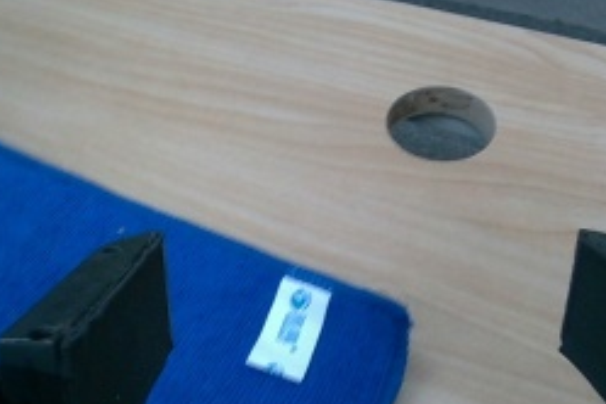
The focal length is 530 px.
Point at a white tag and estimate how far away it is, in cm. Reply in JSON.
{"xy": [285, 344], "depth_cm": 18.4}
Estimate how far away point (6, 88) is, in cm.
28.5
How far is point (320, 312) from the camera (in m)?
0.19
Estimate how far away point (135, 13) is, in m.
0.32
